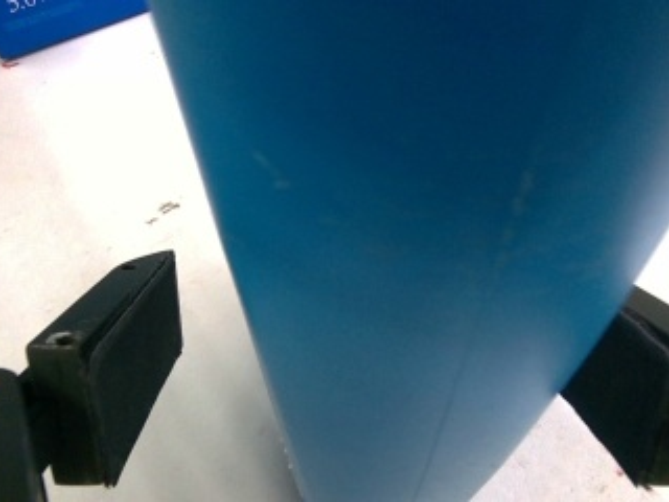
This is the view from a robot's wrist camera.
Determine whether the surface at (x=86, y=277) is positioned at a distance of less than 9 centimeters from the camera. Nope
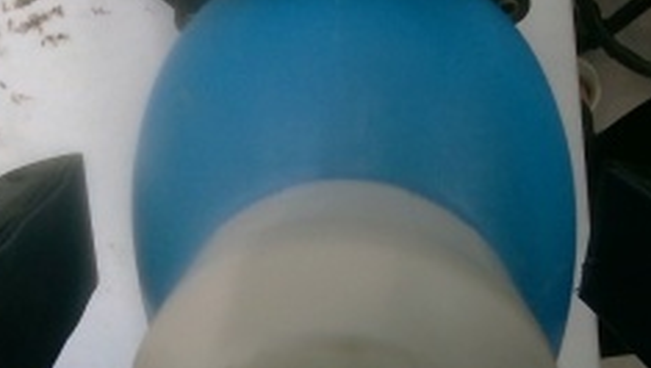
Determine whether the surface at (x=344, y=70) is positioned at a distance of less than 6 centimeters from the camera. Nope
